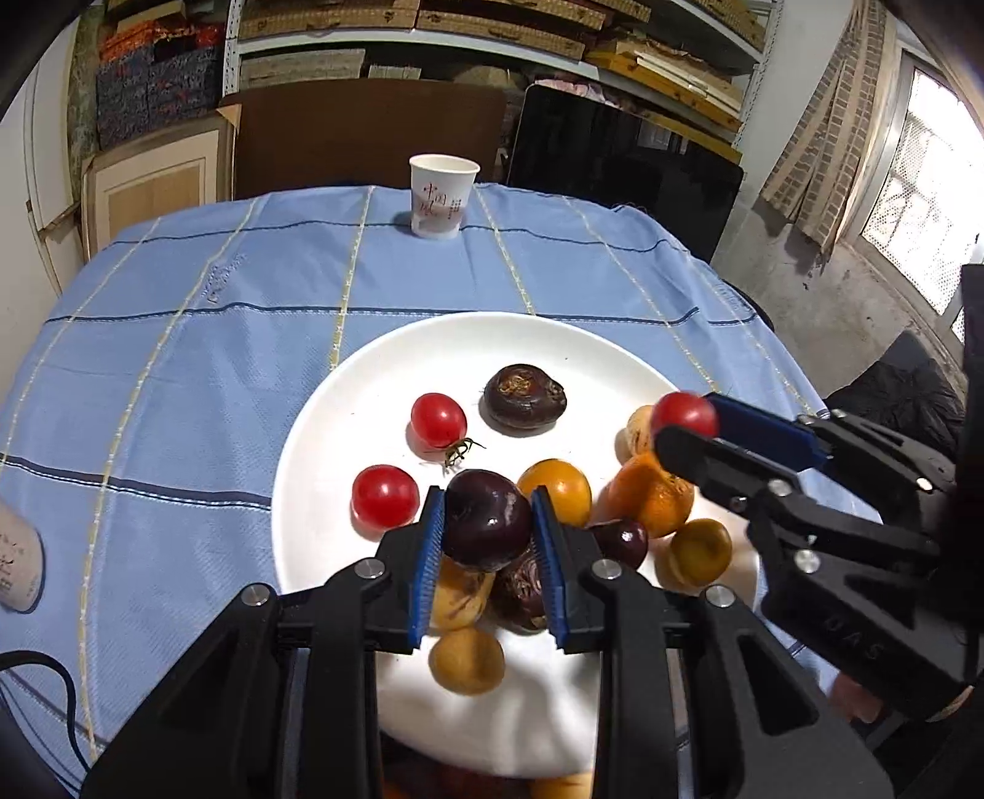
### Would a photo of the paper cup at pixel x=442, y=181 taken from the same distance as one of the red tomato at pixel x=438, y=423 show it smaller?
No

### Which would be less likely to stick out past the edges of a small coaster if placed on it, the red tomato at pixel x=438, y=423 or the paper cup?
The red tomato

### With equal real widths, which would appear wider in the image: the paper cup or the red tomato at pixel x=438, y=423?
The red tomato

